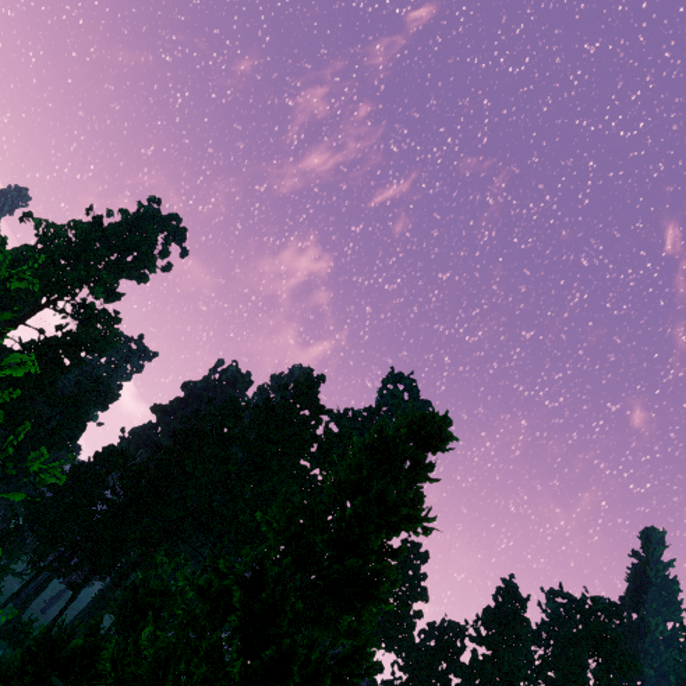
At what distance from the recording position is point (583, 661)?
5371 centimetres

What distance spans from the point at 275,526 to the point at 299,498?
171 centimetres

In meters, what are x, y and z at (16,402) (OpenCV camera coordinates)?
(-38.70, 7.29, 53.88)

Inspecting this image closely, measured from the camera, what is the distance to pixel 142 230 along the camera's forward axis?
235 feet

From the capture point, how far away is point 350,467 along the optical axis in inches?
638

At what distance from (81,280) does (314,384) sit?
3515 centimetres

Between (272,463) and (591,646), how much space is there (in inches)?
1879

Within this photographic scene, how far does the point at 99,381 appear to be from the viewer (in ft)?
209

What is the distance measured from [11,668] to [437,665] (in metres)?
52.8

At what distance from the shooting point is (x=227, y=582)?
40.8 ft

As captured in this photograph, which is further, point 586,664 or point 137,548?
point 586,664

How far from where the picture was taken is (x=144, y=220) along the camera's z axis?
7377 centimetres

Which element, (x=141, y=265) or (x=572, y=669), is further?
(x=141, y=265)

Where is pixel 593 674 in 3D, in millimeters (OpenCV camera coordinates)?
(30790, 40903, 51874)

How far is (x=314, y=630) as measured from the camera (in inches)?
585

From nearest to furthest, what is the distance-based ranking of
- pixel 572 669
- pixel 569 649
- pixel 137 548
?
pixel 137 548
pixel 572 669
pixel 569 649

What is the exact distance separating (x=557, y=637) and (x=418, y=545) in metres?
21.8

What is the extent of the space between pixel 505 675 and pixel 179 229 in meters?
77.8

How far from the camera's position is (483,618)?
5806 centimetres

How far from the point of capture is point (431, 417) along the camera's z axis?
18.7m

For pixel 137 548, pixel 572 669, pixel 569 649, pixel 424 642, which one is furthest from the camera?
pixel 424 642

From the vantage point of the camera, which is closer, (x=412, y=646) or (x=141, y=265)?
(x=412, y=646)

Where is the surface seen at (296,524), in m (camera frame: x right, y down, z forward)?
(-1.56, 6.19, 14.78)
